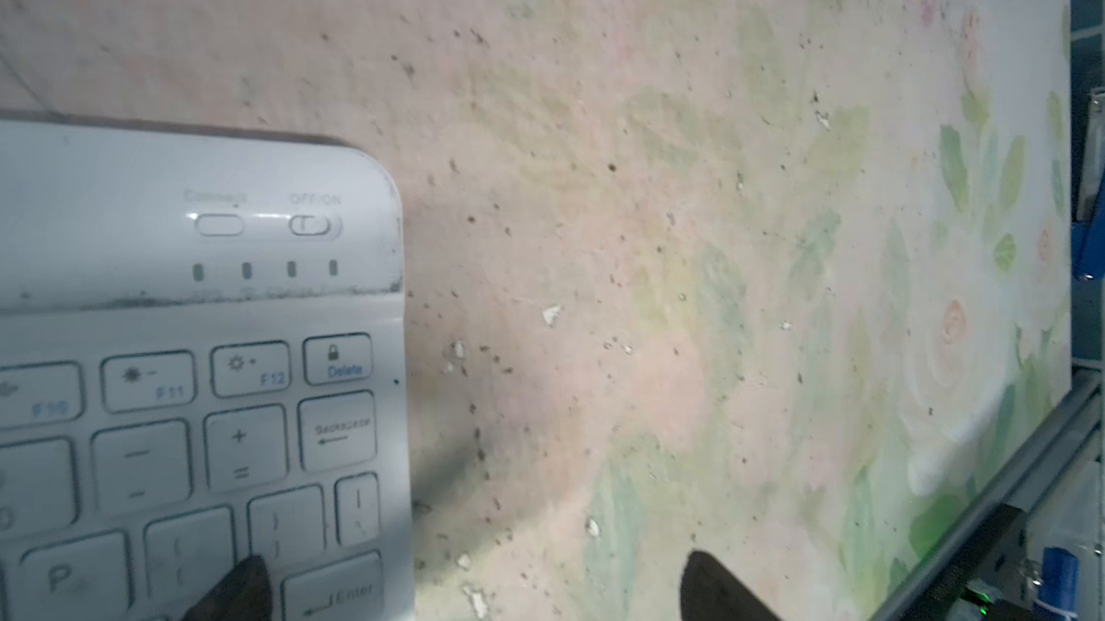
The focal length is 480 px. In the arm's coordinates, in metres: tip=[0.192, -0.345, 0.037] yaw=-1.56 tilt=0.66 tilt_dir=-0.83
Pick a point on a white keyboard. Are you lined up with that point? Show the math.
White keyboard: pixel (61, 446)
Where the gripper would land, going straight down: (434, 498)
Offset right in the picture ≈ -0.068 m
Offset up in the picture ≈ 0.025 m
Picture right, in the arm's axes = (cos(yaw), sin(yaw)) = (cos(-1.56), sin(-1.56)) = (0.011, -1.000)
Picture up, in the arm's axes = (-sin(yaw), cos(yaw)) = (1.000, 0.011)
Move = offset right × picture right + offset up × picture up = -0.068 × (0.011, -1.000) + 0.025 × (1.000, 0.011) = (0.024, 0.068) m
Target = tip + move = (0.192, -0.345) + (0.024, 0.068) = (0.216, -0.277) m
Length of the move = √(0.024² + 0.068²) = 0.072 m
Lined up (within 0.02 m)? 0.072 ≥ 0.02, so no
